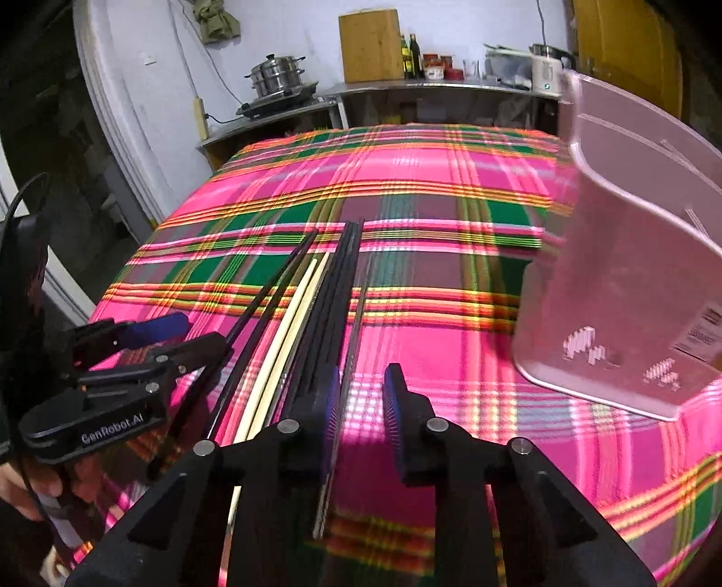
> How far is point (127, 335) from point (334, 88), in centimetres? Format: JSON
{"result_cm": 140.3}
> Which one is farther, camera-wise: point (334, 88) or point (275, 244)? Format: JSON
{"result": "point (334, 88)"}
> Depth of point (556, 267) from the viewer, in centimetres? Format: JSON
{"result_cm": 8.8}
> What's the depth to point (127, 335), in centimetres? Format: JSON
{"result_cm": 14.2}
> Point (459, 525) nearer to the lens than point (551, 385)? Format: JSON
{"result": true}
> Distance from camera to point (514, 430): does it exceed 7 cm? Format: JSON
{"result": true}
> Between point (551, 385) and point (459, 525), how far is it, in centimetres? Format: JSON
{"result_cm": 11.1}
